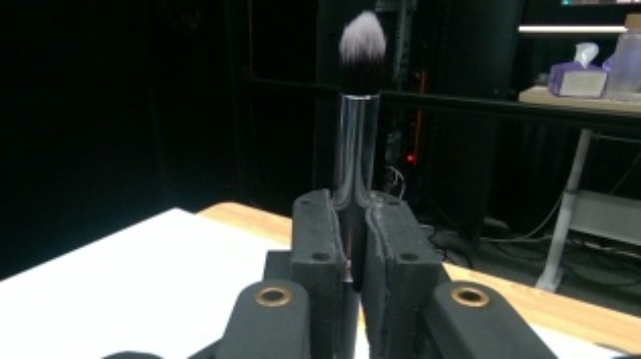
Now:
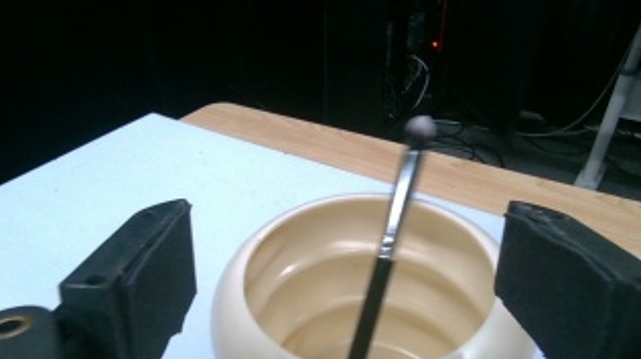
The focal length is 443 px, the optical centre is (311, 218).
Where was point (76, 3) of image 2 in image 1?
[103, 111]
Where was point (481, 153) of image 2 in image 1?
[452, 255]
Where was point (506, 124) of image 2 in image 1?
[472, 230]
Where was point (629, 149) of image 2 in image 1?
[584, 256]
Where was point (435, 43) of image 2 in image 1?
[410, 157]
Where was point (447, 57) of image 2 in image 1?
[421, 170]
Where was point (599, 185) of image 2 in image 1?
[557, 288]
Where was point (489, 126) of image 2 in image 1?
[458, 231]
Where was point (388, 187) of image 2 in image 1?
hidden
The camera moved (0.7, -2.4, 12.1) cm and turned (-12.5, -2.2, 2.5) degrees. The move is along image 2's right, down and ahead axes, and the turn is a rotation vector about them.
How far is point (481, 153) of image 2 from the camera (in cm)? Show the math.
In image 1: (452, 255)
Lens distortion: small
Without the rotation = (452, 255) rotated by (12.5, 2.2, -2.5) degrees = (472, 151)
Disparity in x = 472 − 481 = -9 px, too small to triangulate
Depth by eye ≈ 168.4 cm
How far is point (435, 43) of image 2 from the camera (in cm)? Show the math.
In image 1: (410, 157)
Lens distortion: small
Without the rotation = (410, 157) rotated by (12.5, 2.2, -2.5) degrees = (429, 48)
Disparity in x = 429 − 435 = -6 px, too small to triangulate
Depth by eye ≈ 175.4 cm
